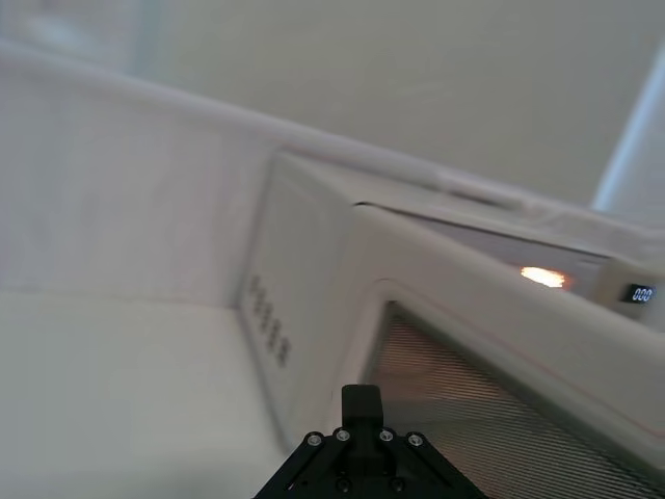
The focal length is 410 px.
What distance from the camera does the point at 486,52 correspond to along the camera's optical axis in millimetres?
776

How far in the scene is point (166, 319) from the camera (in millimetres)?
566

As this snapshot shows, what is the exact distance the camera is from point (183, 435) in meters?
0.398

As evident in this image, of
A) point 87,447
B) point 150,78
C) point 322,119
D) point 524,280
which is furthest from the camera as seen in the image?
point 322,119

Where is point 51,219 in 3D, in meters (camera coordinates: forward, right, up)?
(0.517, -0.360, 0.038)

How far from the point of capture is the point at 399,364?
0.307 m

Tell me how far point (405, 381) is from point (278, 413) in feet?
0.542

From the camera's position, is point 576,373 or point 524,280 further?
point 524,280

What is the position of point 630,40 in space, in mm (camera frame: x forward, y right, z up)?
(910, 655, 467)

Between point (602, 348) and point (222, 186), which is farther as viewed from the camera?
point (222, 186)

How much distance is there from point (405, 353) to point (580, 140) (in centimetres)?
91.2

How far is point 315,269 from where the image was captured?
38.3 centimetres

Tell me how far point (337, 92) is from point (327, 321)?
1.574 ft

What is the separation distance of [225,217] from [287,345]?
247 millimetres

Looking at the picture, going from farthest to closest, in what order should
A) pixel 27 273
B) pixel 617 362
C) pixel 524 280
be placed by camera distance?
pixel 27 273 → pixel 524 280 → pixel 617 362

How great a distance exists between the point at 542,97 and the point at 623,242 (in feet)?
1.223

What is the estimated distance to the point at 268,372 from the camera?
1.518 feet

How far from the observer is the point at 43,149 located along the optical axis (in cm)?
48.5

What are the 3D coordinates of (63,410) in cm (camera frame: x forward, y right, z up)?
(38.1, -25.4, -15.0)

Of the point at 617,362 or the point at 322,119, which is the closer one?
the point at 617,362

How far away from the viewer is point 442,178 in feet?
2.252

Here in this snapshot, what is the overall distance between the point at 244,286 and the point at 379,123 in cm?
38.0

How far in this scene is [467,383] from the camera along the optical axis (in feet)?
0.875
